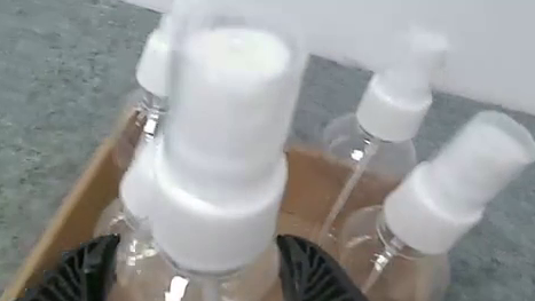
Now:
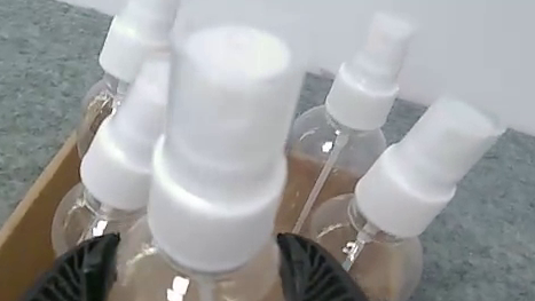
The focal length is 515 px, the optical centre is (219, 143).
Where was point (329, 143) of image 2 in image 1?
[358, 152]
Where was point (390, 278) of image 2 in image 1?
[417, 295]
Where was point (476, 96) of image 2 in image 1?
[508, 86]
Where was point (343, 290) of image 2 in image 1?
on the gripper
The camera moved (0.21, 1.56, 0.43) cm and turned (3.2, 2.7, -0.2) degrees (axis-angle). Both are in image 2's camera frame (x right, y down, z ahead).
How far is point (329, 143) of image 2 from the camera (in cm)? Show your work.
In image 1: (358, 152)
Lens distortion: small
Corrected for the turn = (358, 152) rotated by (-3.2, -2.7, 0.2) degrees = (333, 181)
Shift in y = 181 - 143 = 38 px
Pixels from centre = 181 - 143 = 38 px
Depth = (focal length * move down - pixels from centre * move ahead) / shift = (515 * 1.56 - 38 * 0.43) / 38 = (803.4 - 16.34) / 38 = 787.06 / 38 = 20.7 cm
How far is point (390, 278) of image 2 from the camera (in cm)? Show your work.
In image 1: (417, 295)
Lens distortion: small
Corrected for the turn = (417, 295) rotated by (-3.2, -2.7, 0.2) degrees = (392, 325)
Shift in y = 325 - 278 = 47 px
Pixels from centre = 325 - 143 = 182 px
Depth = (focal length * move down - pixels from centre * move ahead) / shift = (515 * 1.56 - 182 * 0.43) / 47 = (803.4 - 78.26) / 47 = 725.14 / 47 = 15.4 cm
